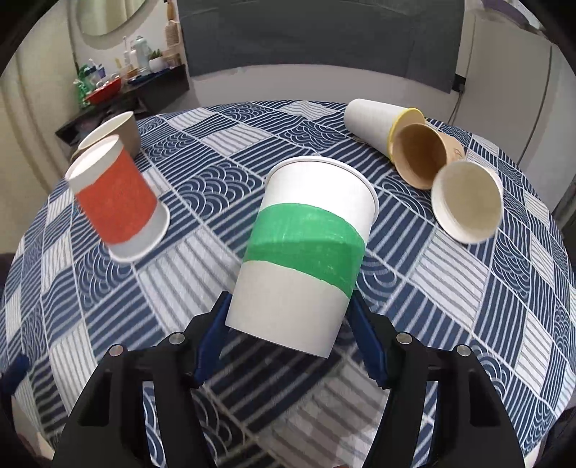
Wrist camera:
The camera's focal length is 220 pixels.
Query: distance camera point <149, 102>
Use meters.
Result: Around 0.547 meters
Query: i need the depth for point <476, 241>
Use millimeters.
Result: Around 144 millimeters
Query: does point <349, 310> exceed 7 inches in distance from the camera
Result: No
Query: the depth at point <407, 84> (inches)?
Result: Around 25.9 inches
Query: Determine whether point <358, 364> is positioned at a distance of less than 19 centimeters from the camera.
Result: Yes
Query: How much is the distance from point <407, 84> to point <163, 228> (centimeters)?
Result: Around 101.2 centimeters
